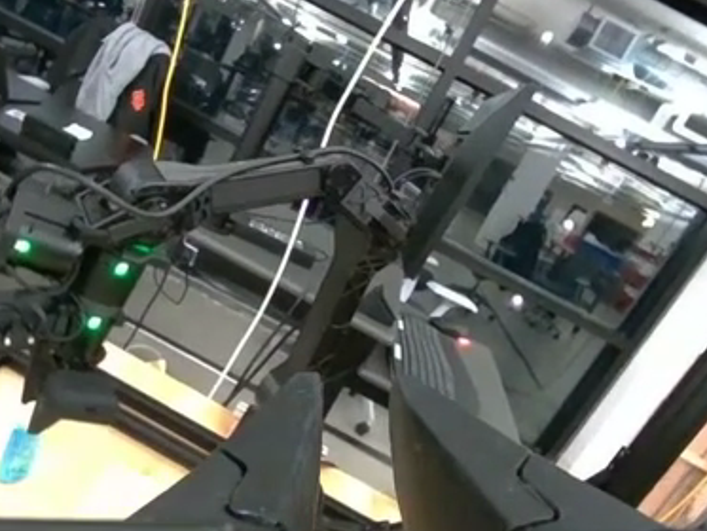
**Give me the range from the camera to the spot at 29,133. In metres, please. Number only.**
1.97

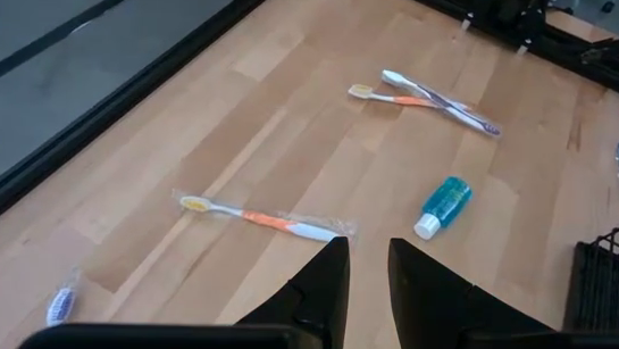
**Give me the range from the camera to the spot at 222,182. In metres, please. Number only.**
0.43

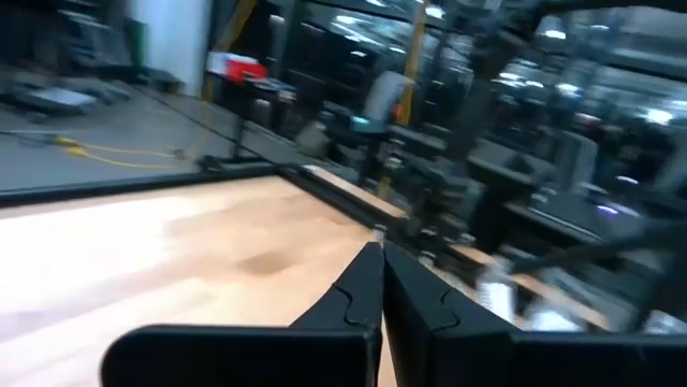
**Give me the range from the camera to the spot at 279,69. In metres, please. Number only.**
4.49

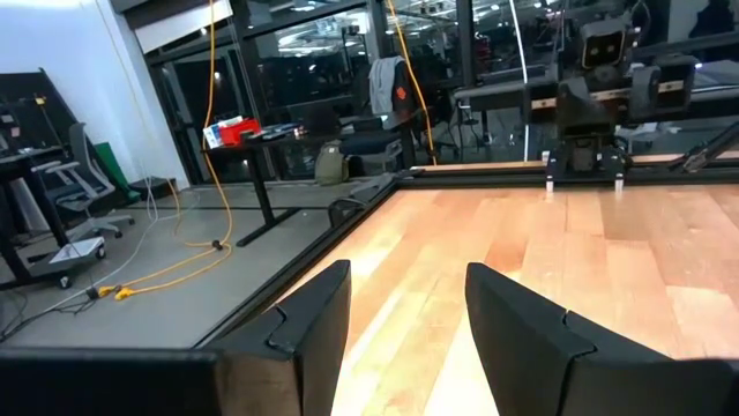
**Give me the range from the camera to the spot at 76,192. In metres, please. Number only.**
3.56

